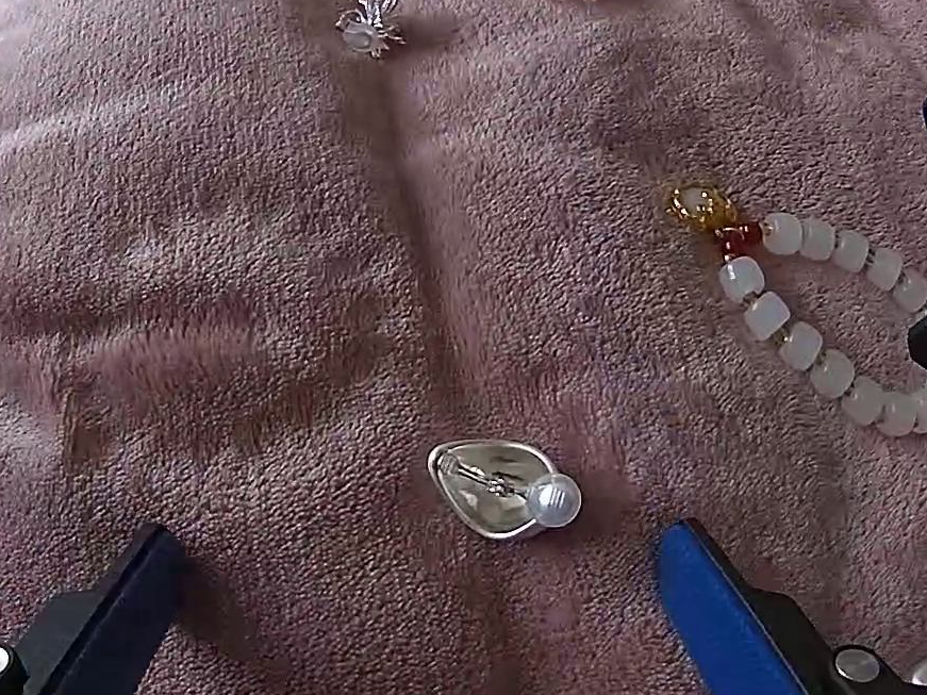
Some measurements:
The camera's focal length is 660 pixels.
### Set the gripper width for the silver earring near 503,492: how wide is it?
Maybe 0.7 in.

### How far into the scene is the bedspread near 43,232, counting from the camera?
I'd estimate 5.8 in.

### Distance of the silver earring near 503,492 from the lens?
Its depth is about 4.7 in.

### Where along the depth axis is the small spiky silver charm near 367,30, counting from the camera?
6.7 in, roughly.

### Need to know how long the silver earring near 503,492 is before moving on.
My estimate is 1.0 in.

